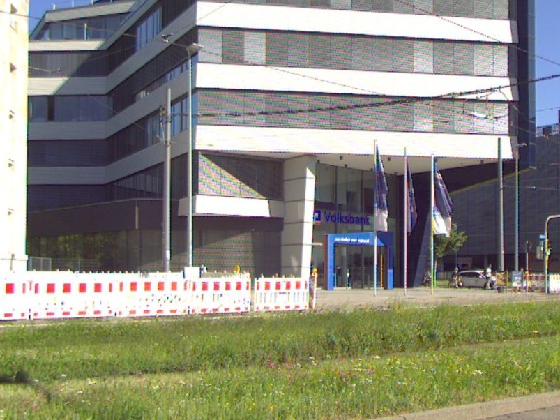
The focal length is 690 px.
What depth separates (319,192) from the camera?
157ft

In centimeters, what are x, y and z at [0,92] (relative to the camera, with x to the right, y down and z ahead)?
(-1338, -538, 3366)

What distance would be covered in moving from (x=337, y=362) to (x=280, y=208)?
1448 inches

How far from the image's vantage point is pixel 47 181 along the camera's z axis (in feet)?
193

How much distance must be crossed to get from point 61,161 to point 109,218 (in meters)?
15.7

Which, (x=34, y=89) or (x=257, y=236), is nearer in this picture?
(x=257, y=236)

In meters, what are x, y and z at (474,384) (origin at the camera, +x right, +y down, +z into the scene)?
(2.11, 1.81, 7.29)

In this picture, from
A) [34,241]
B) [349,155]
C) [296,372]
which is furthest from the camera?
[34,241]

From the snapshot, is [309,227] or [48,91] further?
[48,91]

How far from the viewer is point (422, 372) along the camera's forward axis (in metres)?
7.49

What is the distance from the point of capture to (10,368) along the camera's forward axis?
8299 mm

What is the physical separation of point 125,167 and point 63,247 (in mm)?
7394

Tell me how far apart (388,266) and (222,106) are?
619 inches

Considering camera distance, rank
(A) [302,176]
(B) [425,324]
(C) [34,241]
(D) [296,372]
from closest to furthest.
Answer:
(D) [296,372], (B) [425,324], (A) [302,176], (C) [34,241]

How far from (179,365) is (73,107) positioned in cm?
6137

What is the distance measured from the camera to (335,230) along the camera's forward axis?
4439cm

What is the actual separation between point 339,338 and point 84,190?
164 ft

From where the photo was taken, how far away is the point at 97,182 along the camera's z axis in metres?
58.5

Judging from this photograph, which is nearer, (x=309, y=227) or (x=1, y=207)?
(x=1, y=207)

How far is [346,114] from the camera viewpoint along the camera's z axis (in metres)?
43.6

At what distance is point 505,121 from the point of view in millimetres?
45006

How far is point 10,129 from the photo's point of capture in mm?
35273

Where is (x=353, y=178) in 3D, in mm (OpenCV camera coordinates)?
(5398, -2174, 49986)
